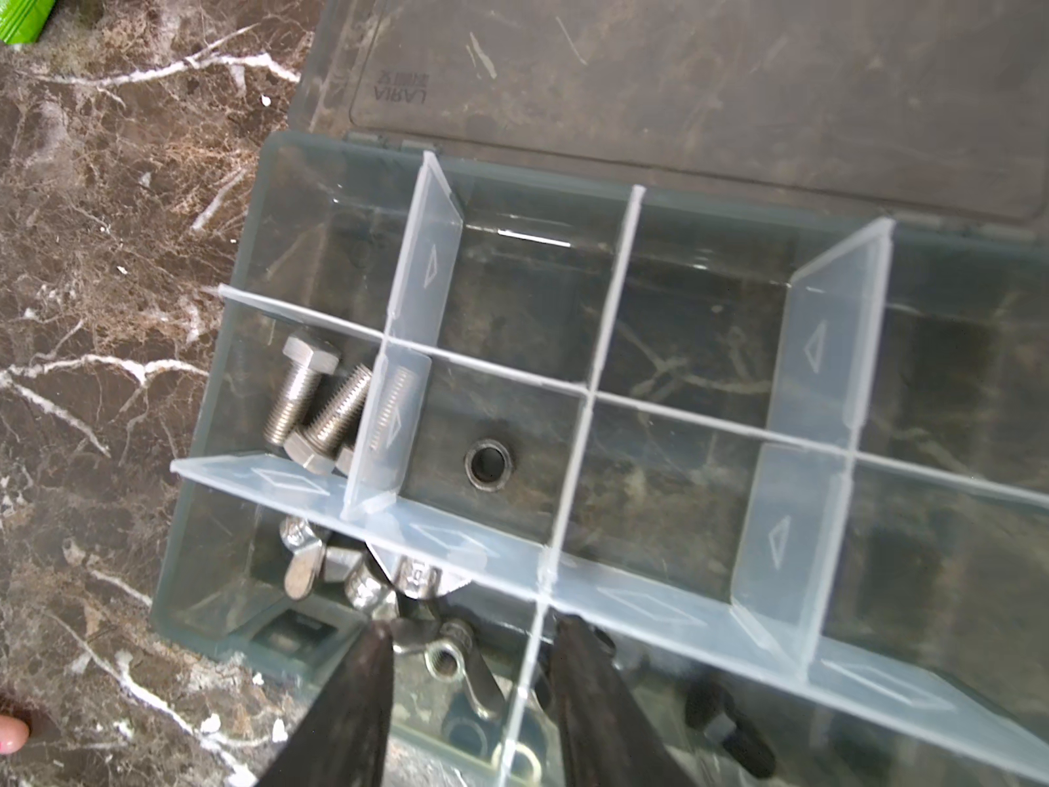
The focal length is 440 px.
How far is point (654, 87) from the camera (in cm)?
19.8
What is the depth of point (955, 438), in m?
0.166
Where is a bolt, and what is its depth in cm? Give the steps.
Pixel: (315, 359)
Opposite edges: (276, 445), (316, 339)
Size in pixels = √((316 - 276)² + (445 - 339)²) = 113 px
Physical size ≈ 5.1 cm
Distance = focal length · physical size / size in pixels = 440 · 5.1 / 113 = 19.9 cm
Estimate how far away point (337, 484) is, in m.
0.194
